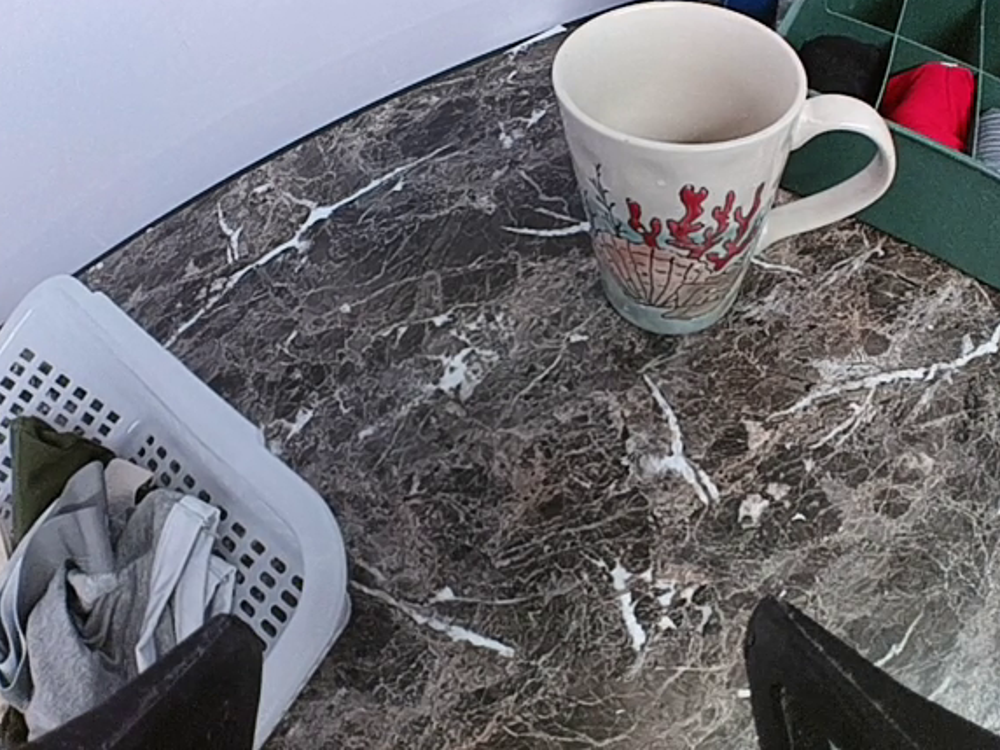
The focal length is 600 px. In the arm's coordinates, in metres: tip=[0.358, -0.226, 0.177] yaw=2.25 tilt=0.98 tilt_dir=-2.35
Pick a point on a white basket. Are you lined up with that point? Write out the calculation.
White basket: at (72, 364)
Where the gripper would land if lowered straight down: (569, 656)
Error right in the image ≈ -0.267 m
Error up in the image ≈ 0.136 m
Image right, in the arm's axes = (cos(yaw), sin(yaw)) = (cos(2.25), sin(2.25)) = (-0.628, 0.778)
Image up, in the arm's axes = (-sin(yaw), cos(yaw)) = (-0.778, -0.628)
Move = error right * image right + error up * image up = -0.267 * (-0.628, 0.778) + 0.136 * (-0.778, -0.628) = (0.062, -0.293) m
Target = tip + move = (0.358, -0.226) + (0.062, -0.293) = (0.420, -0.519) m
Distance to move = sqrt(0.062^2 + (-0.293)^2) = 0.299 m
Lined up (within 0.02 m)? 0.299 >= 0.02, so no
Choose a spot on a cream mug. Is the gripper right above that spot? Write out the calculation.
Cream mug: at (686, 104)
Where the gripper would land if lowered straight down: (569, 656)
Error right in the image ≈ 0.075 m
Error up in the image ≈ 0.206 m
Image right, in the arm's axes = (cos(yaw), sin(yaw)) = (cos(2.25), sin(2.25)) = (-0.628, 0.778)
Image up, in the arm's axes = (-sin(yaw), cos(yaw)) = (-0.778, -0.628)
Move = error right * image right + error up * image up = 0.075 * (-0.628, 0.778) + 0.206 * (-0.778, -0.628) = (-0.207, -0.071) m
Target = tip + move = (0.358, -0.226) + (-0.207, -0.071) = (0.151, -0.297) m
Distance to move = sqrt((-0.207)^2 + (-0.071)^2) = 0.219 m
Lined up (within 0.02 m)? 0.219 >= 0.02, so no
